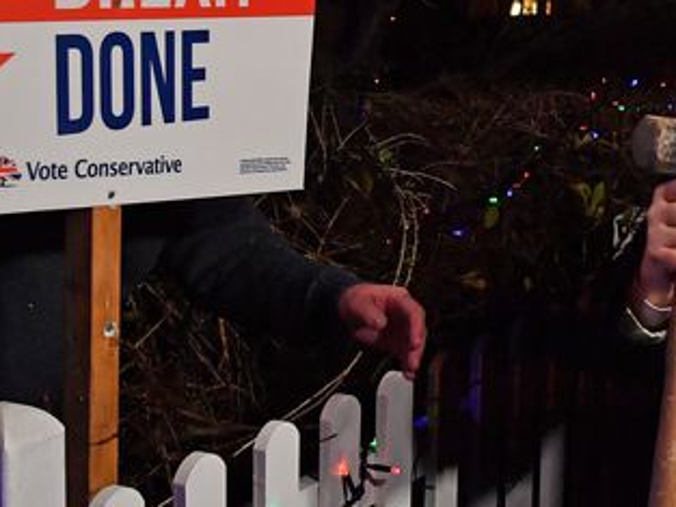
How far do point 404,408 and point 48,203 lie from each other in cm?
104

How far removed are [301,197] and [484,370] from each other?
1.06m

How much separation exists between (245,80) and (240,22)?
0.31 feet

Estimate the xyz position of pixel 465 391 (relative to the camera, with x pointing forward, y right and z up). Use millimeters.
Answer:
(3036, 285, -308)

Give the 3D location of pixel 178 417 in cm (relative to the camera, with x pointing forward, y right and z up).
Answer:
(342, -40, -41)

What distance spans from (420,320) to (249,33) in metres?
0.63

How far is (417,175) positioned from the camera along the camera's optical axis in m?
4.06

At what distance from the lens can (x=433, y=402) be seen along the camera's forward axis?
2.91m

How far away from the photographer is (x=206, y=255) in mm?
2732

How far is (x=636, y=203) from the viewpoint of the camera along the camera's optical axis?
4.62m

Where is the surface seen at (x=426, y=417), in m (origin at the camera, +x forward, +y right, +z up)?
(2.94, 0.19, -0.35)

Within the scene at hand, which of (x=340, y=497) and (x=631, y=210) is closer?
(x=340, y=497)

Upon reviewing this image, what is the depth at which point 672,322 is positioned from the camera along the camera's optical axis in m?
2.24

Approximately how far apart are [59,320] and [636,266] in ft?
3.44

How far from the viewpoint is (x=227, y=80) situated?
7.22 feet

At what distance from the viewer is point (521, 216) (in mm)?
4232

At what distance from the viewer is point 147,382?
3.30m

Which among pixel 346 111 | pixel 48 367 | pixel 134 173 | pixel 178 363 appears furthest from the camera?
pixel 346 111

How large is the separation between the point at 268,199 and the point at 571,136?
50.5 inches

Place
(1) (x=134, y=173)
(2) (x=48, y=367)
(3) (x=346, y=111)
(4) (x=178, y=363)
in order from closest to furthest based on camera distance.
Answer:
1. (1) (x=134, y=173)
2. (2) (x=48, y=367)
3. (4) (x=178, y=363)
4. (3) (x=346, y=111)

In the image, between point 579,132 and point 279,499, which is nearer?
point 279,499

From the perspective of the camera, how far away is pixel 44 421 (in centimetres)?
194

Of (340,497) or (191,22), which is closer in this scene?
(191,22)
